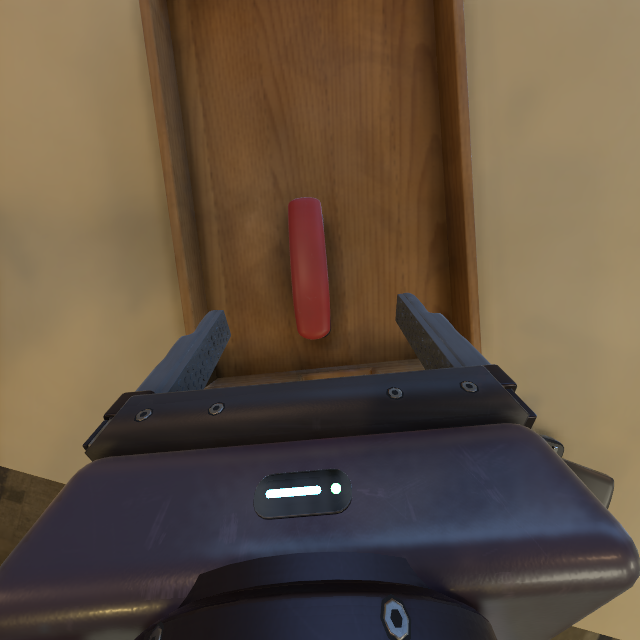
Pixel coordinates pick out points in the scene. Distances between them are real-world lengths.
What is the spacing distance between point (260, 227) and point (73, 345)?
0.274m

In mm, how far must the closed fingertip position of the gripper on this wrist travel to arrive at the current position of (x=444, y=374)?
101

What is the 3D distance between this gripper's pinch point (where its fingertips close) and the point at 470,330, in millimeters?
192

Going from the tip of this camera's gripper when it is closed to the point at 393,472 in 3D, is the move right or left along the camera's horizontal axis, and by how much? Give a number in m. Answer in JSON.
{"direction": "right", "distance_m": 0.020}

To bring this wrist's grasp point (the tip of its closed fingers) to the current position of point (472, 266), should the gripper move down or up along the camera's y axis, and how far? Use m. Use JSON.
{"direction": "up", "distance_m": 0.052}

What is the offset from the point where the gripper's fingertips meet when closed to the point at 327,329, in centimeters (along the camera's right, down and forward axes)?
(1.3, 1.2, 7.7)

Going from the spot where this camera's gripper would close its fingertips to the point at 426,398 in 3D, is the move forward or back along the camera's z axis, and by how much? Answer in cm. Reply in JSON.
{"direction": "back", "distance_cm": 9.6}

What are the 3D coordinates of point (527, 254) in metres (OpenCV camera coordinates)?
(0.249, -0.079, 0.299)

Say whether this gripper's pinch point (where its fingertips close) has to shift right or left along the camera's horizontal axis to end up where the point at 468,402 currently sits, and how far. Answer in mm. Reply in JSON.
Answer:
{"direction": "right", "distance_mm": 44}

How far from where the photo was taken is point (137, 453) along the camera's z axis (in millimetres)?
62

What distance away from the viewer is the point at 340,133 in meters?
0.280

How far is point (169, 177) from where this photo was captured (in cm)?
25.0

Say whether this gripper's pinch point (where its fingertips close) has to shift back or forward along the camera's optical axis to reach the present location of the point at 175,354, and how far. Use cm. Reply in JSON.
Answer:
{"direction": "back", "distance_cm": 4.6}

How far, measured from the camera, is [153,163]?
0.291 m

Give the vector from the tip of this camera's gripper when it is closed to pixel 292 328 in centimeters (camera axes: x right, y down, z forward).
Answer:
(-2.7, 1.3, 13.3)

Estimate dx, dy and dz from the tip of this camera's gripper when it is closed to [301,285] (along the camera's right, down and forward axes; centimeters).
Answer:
(-1.2, -2.9, 7.1)

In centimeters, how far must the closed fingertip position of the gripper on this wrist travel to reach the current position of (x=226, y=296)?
16.9

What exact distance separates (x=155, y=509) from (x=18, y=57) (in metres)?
0.513

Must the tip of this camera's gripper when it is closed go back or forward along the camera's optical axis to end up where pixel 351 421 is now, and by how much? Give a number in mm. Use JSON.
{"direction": "back", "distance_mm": 101}

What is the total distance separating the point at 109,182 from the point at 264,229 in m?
0.192
